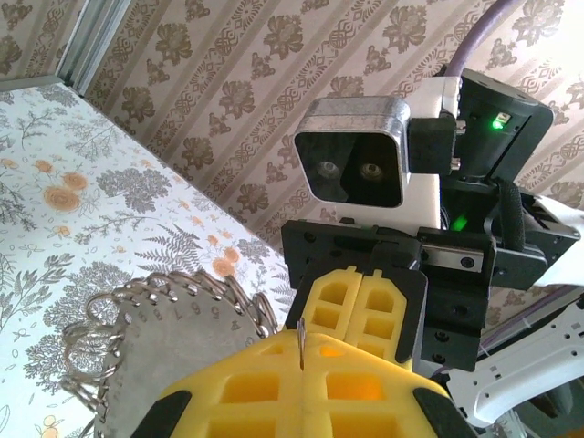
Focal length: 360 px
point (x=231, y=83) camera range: 0.632 meters
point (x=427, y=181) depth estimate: 0.159 meters
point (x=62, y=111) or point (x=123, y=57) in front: Point (x=62, y=111)
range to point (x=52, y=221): 0.412 meters
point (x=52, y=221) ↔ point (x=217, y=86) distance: 0.361 meters
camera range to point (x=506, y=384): 0.432 meters
